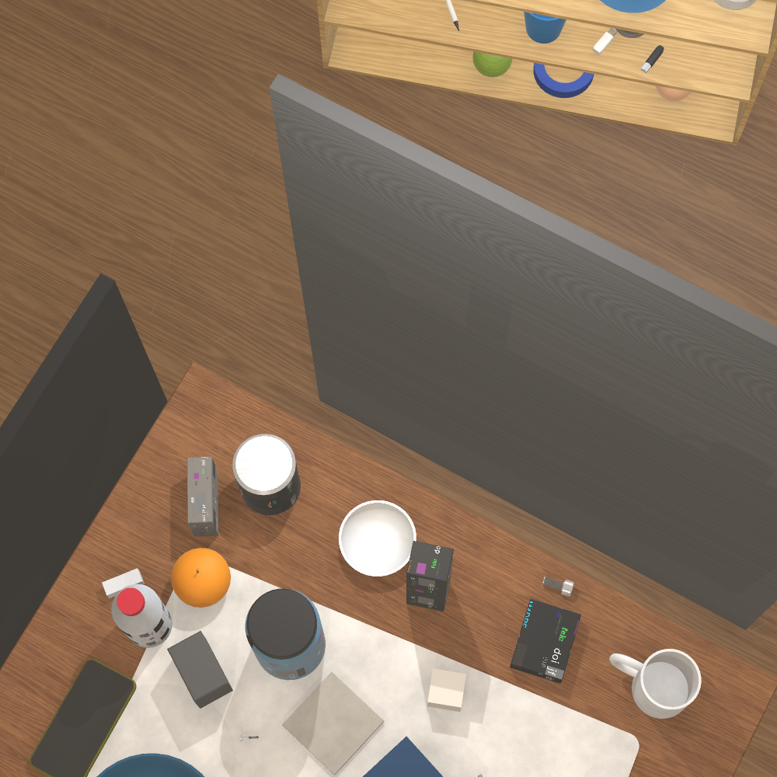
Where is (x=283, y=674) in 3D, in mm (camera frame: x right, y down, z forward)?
(-121, 330, 2059)

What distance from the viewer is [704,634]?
3022 mm

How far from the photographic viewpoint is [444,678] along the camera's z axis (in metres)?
2.070

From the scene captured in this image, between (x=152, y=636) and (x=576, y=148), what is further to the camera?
(x=576, y=148)

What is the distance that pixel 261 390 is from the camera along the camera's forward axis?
3.161 meters

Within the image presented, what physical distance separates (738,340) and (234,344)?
55.10 inches

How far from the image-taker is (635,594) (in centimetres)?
304.4

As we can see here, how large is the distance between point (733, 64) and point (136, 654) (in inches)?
64.27

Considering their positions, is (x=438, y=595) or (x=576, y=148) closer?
(x=438, y=595)

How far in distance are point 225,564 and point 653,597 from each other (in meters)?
1.145

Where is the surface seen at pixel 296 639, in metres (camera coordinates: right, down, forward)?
(-0.102, 0.278, 1.972)

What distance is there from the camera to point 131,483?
7.177 ft

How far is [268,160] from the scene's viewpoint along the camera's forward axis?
10.812 feet

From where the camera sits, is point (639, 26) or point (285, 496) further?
point (639, 26)

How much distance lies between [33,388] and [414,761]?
62.0 centimetres

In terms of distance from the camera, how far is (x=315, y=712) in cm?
209.2

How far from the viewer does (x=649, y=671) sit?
6.914 feet
